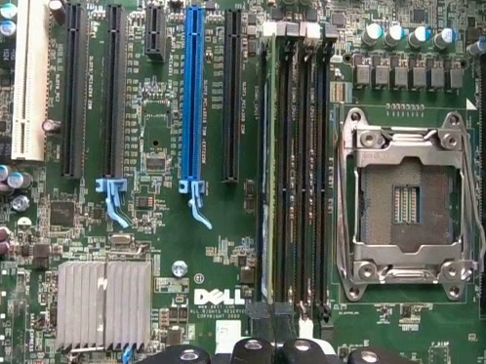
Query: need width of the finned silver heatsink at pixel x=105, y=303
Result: Around 4 cm
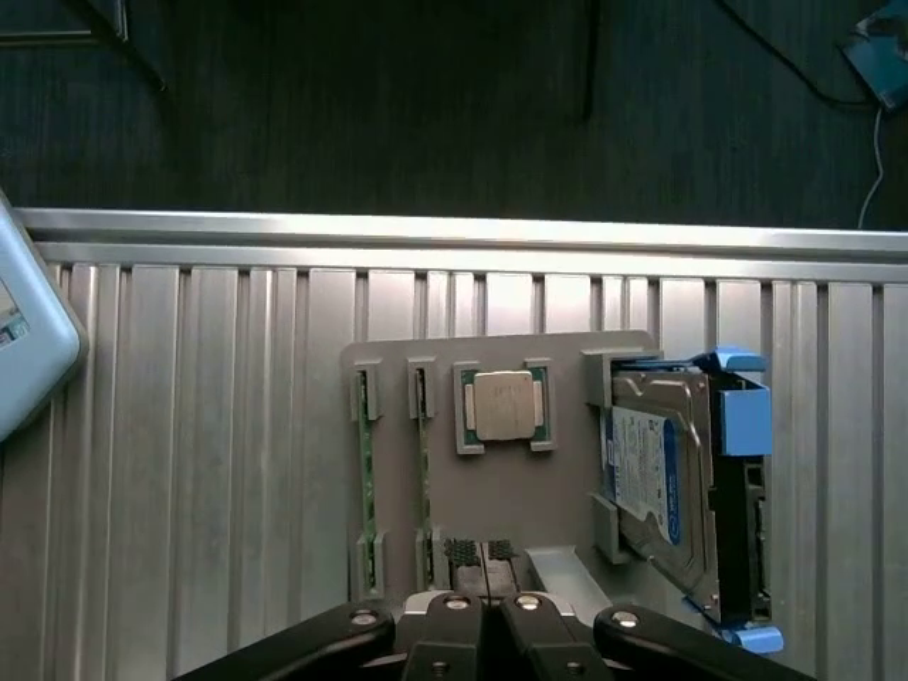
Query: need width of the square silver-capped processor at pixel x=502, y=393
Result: Around 4 cm
